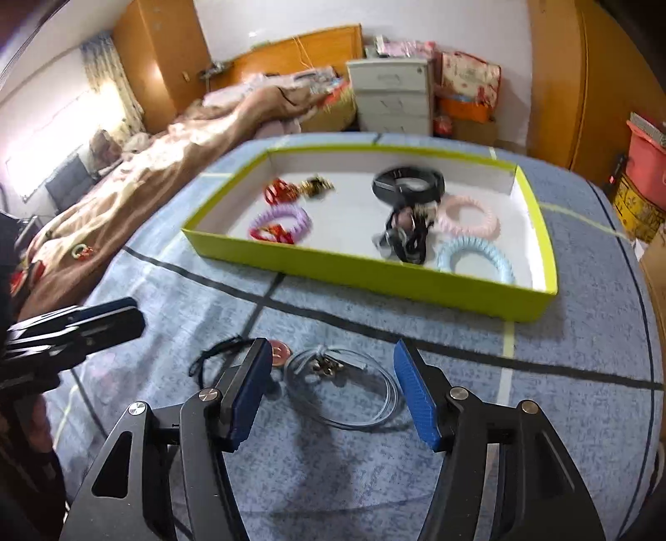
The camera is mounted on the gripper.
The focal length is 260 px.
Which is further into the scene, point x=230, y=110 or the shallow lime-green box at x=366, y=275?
point x=230, y=110
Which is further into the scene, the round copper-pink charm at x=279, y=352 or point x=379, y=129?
point x=379, y=129
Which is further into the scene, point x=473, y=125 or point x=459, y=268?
point x=473, y=125
